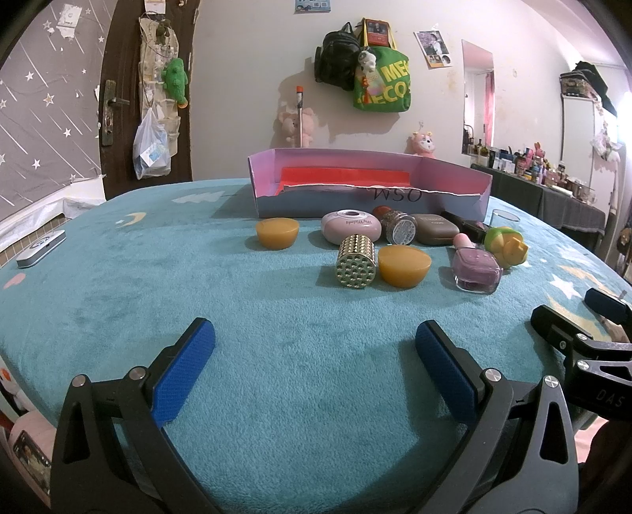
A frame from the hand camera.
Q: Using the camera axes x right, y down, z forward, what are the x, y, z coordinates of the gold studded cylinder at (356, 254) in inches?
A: (1.0, 0.0, 5.6)
